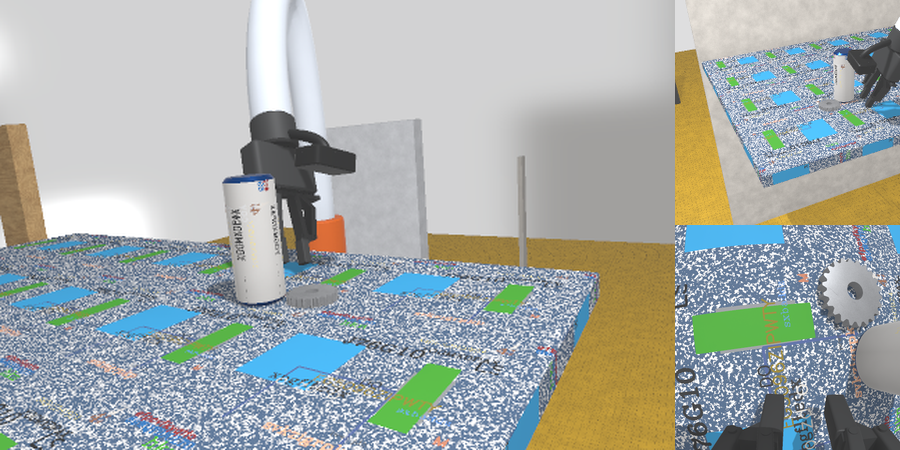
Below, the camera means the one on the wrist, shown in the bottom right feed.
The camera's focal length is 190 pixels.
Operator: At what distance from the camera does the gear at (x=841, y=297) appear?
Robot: about 13.1 centimetres
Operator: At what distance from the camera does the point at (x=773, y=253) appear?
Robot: about 13.2 centimetres
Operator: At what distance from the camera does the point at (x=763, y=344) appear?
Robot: about 12.6 centimetres
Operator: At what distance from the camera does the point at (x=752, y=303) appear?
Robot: about 12.6 centimetres
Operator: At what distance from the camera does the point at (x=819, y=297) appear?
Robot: about 13.5 centimetres
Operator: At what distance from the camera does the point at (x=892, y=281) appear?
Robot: about 15.7 centimetres
